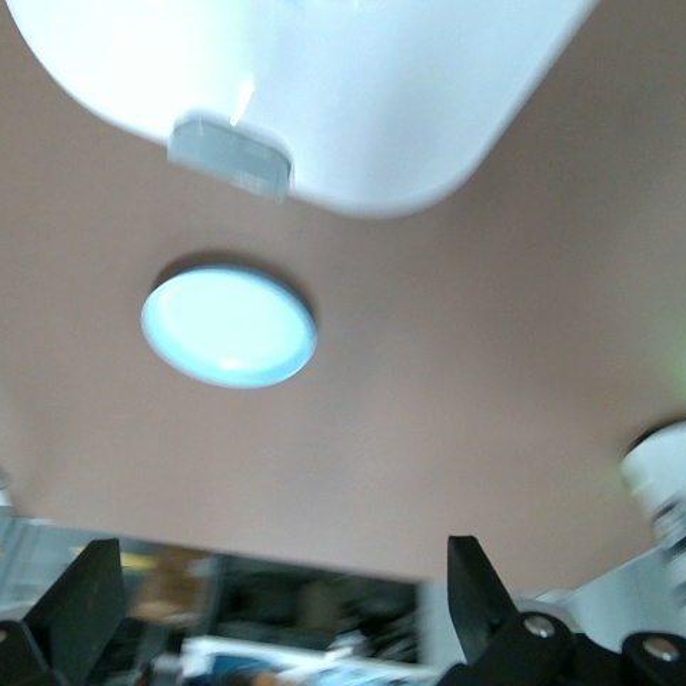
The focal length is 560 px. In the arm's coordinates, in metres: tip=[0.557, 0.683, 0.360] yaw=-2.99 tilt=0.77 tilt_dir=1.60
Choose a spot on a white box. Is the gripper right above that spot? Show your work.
White box: at (333, 86)
Going straight down, the gripper lands at: (340, 162)
Error right in the picture: about -0.005 m
Error up in the picture: about 0.041 m
Picture right, in the arm's axes = (cos(yaw), sin(yaw)) = (cos(-2.99), sin(-2.99)) = (-0.989, -0.151)
Picture up, in the arm's axes = (-sin(yaw), cos(yaw)) = (0.151, -0.989)
Move = error right * picture right + error up * picture up = -0.005 * (-0.989, -0.151) + 0.041 * (0.151, -0.989) = (0.011, -0.040) m
Target = tip + move = (0.557, 0.683) + (0.011, -0.040) = (0.568, 0.643) m
Length of the move = sqrt(0.011^2 + (-0.040)^2) = 0.041 m
Lined up (within 0.02 m)? 0.041 >= 0.02, so no
